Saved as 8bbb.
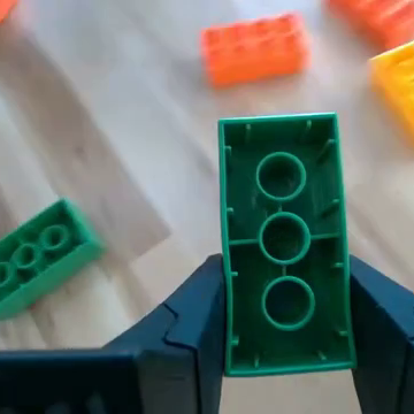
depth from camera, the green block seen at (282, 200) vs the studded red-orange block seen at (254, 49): closer
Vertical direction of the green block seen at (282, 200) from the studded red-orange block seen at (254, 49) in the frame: down
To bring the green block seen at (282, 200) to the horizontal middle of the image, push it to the left.
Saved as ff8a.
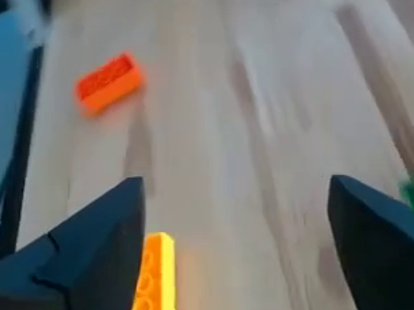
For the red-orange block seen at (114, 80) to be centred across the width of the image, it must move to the right.
